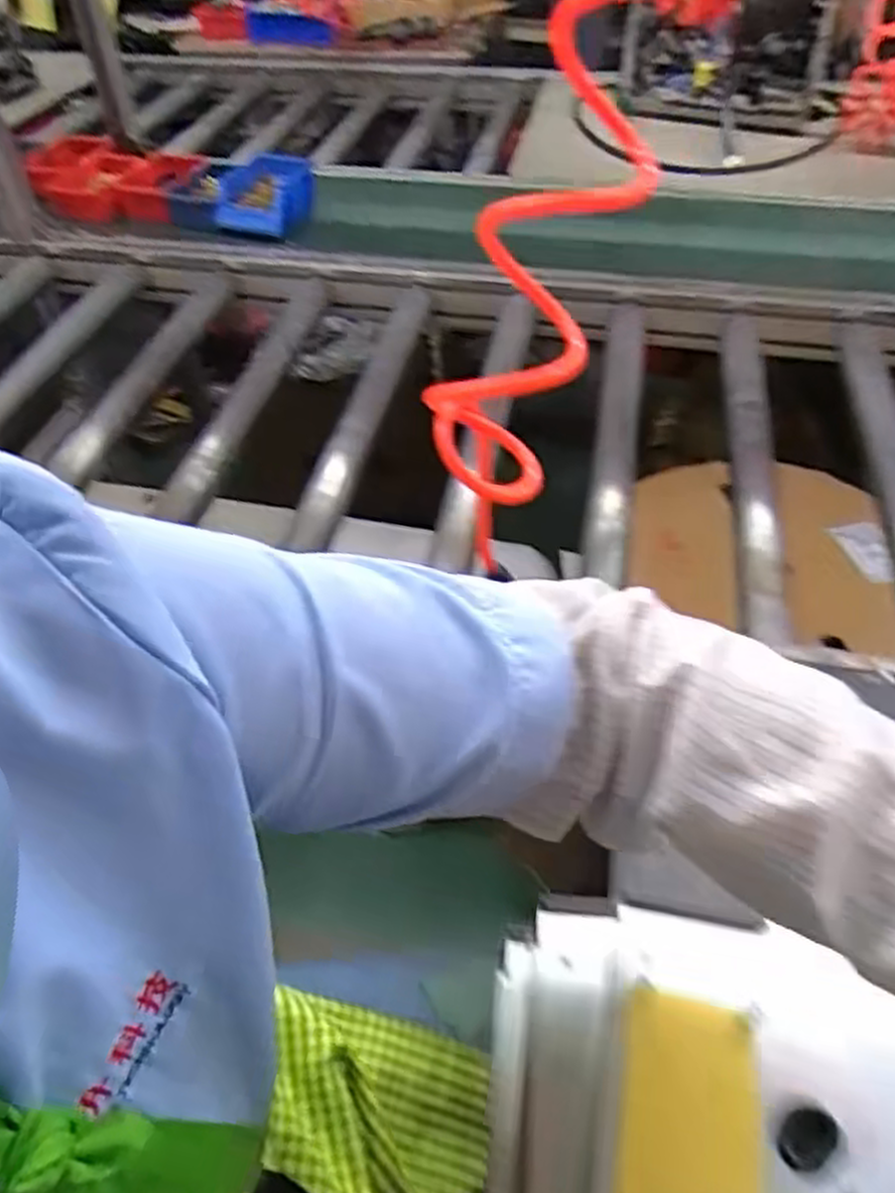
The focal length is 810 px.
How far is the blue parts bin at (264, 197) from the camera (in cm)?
126.2
